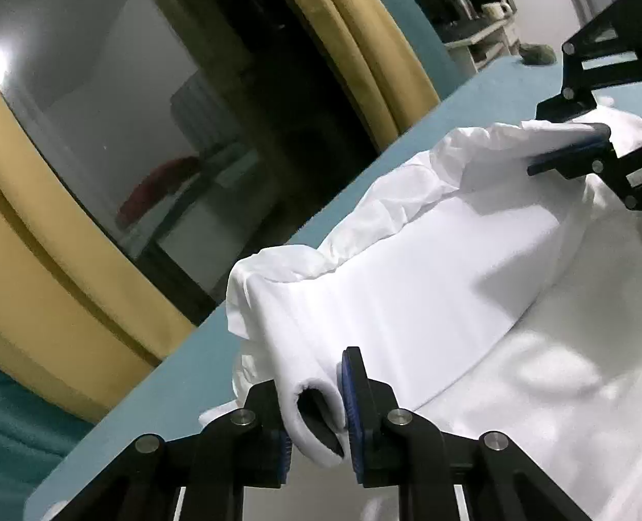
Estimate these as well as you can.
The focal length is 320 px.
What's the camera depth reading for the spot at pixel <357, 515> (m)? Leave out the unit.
0.12
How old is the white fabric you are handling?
I can't tell its age from the picture.
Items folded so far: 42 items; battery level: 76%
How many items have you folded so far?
42 items
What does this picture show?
It shows black robot grippers handling white fabric with a gathered edge on a blue-teal surface, near yellow curtains and a dark glassy panel.
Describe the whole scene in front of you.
Two black grippers, one at the bottom and one at the upper right, are at a white piece of fabric with a gathered edge, lying on a blue-teal surface. Behind it is a dark, reflective window-like panel with yellow curtains on either side. In the top background there is a small pale shelf or table with a few items on it.
